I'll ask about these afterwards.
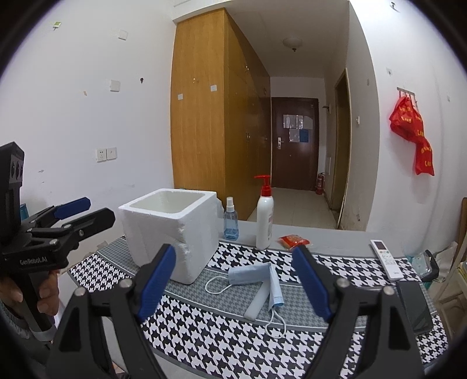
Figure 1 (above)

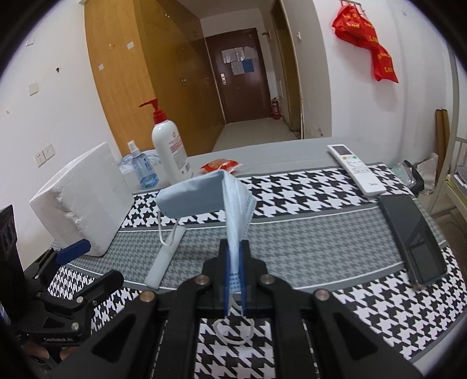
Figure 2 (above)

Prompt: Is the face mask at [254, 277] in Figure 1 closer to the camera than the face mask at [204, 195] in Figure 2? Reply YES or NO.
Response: NO.

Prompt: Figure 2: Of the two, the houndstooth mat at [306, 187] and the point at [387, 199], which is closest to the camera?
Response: The point at [387, 199].

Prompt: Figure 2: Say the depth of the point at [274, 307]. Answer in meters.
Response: About 0.06 meters.

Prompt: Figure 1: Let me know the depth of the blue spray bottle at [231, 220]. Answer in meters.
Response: About 0.52 meters.

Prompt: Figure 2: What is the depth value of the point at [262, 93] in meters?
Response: About 3.20 meters.

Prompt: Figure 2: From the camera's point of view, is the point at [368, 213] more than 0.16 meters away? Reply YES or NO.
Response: YES.

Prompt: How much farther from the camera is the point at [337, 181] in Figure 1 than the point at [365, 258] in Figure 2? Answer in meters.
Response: 2.32 meters.

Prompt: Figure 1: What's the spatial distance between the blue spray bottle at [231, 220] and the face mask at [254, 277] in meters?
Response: About 0.21 meters.

